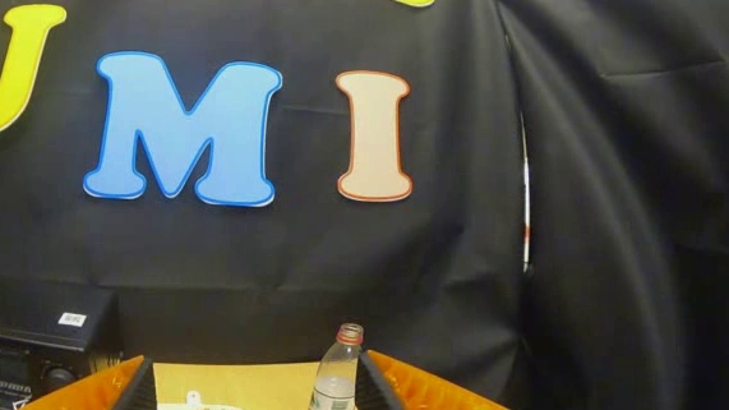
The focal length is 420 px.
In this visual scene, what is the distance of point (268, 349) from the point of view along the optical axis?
0.722m

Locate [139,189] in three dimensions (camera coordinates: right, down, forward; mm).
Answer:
(-373, -28, 609)

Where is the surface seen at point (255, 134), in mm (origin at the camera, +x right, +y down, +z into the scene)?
(-192, -144, 706)

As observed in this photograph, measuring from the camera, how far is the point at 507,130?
980 mm

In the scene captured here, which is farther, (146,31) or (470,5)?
(470,5)

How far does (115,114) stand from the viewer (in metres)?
0.588

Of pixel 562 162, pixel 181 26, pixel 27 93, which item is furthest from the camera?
pixel 562 162

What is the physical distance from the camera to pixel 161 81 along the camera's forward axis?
0.627m

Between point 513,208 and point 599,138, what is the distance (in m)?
0.292

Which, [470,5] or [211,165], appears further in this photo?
[470,5]

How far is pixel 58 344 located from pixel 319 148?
1.928 feet

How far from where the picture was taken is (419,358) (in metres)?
0.860

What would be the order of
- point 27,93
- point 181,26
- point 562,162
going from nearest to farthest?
point 27,93
point 181,26
point 562,162

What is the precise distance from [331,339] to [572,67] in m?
0.915

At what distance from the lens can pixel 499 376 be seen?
0.934 m

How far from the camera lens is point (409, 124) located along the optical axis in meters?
0.868

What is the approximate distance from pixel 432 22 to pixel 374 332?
0.836 metres

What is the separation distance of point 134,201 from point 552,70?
3.331 feet

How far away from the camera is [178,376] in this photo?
0.601 metres

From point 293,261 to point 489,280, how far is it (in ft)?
1.579

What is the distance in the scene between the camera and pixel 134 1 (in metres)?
0.604

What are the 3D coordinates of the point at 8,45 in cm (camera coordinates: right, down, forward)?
(-63.1, -34.5, 48.2)

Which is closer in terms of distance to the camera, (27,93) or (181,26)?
(27,93)
